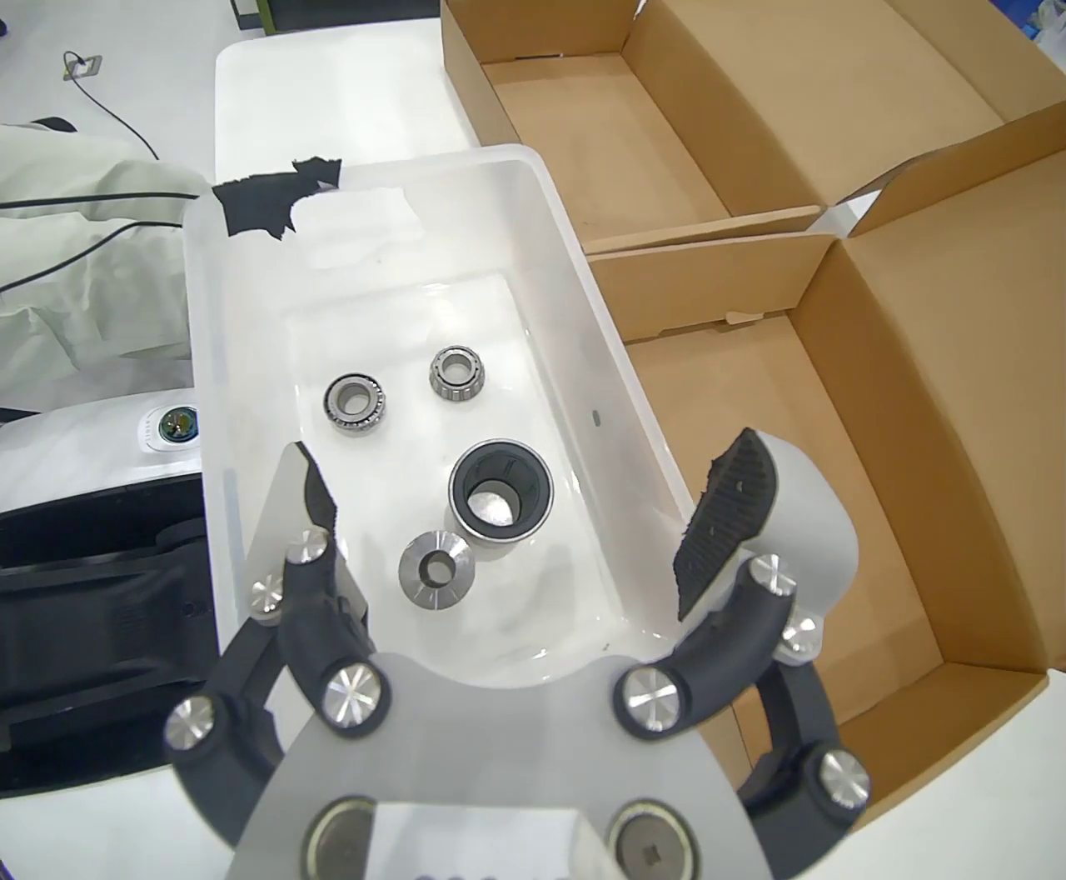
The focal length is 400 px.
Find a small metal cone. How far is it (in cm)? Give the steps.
Position in the image: (436, 570)
Opposite edges: (408, 598), (465, 542)
Size in the image = √((465 − 408)² + (598 − 542)²) = 80 px
True size ≈ 3.7 cm
Distance = focal length × true size ÷ size in the image = 400 × 3.7 ÷ 80 = 18.5 cm
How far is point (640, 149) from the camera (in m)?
0.370
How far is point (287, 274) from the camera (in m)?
0.254
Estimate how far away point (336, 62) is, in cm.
37.5
